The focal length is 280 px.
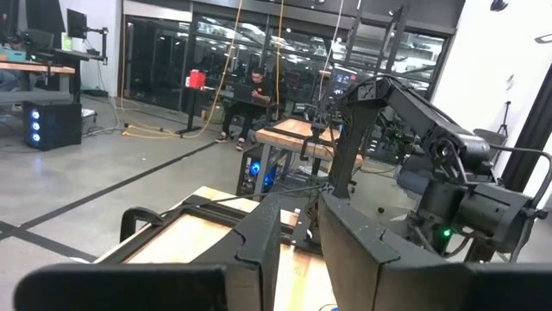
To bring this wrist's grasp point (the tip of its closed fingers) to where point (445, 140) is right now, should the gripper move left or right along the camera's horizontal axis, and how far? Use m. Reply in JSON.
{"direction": "right", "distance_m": 0.237}

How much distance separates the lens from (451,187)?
40.0 centimetres

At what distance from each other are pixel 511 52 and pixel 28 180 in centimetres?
544.7

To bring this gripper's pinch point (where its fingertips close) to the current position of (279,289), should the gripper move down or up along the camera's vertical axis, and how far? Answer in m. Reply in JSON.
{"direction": "down", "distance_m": 0.254}

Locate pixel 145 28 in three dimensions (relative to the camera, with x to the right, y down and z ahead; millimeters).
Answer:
(-2479, -2431, 5182)

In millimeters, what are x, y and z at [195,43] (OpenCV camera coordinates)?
(-1485, -2059, 5008)

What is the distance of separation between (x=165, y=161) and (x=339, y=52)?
313.4 cm

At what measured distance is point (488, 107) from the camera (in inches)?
141.37

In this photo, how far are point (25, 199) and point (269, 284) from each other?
2.920 metres

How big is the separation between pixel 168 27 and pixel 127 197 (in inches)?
149.77

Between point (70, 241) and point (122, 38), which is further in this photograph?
point (122, 38)

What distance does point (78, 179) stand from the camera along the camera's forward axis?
2.661 m

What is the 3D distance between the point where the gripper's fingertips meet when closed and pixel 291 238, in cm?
65.2

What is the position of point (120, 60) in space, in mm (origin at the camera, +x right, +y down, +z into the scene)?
(-2947, -1833, 5181)

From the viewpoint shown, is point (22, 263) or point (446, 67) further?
point (446, 67)

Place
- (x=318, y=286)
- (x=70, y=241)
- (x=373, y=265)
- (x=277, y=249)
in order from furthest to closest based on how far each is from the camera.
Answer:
(x=70, y=241), (x=318, y=286), (x=277, y=249), (x=373, y=265)

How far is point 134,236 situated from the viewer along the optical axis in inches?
24.55

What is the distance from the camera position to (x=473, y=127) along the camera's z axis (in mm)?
3672

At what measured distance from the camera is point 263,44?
186.68 inches

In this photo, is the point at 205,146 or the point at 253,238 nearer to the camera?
the point at 253,238

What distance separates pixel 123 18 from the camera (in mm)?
5142

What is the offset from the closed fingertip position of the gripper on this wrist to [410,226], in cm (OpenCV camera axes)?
(20.0, 9.0, 33.0)

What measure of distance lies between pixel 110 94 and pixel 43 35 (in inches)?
75.52

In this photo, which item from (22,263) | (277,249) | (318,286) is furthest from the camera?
(22,263)

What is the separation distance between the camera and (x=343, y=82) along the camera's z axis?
128.45 inches

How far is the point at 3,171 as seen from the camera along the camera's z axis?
99.41 inches

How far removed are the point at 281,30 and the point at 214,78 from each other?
1432 millimetres
